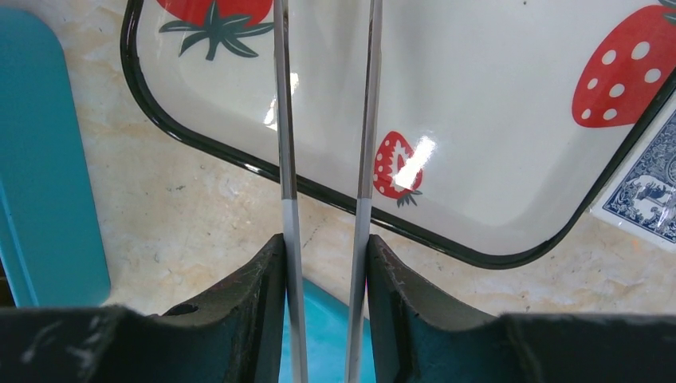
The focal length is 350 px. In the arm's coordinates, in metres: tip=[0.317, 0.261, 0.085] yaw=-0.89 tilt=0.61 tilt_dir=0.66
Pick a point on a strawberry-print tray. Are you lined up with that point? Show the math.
Strawberry-print tray: pixel (527, 84)
Spot straight below the gripper: (329, 207)
Offset right in the image ≈ 0.110 m
Offset up in the image ≈ 0.069 m
Image right, in the arm's axes = (cos(yaw), sin(yaw)) = (cos(-0.89), sin(-0.89)) = (0.629, -0.777)
Image up, in the arm's axes = (-sin(yaw), cos(yaw)) = (0.777, 0.629)
Move = offset right * image right + offset up * image up = 0.110 * (0.629, -0.777) + 0.069 * (0.777, 0.629) = (0.123, -0.042) m
Goal = tip + move = (0.317, 0.261) + (0.123, -0.042) = (0.440, 0.219) m
Length of the move = sqrt(0.123^2 + (-0.042)^2) = 0.130 m
Lined up (within 0.02 m)? 0.130 >= 0.02, so no
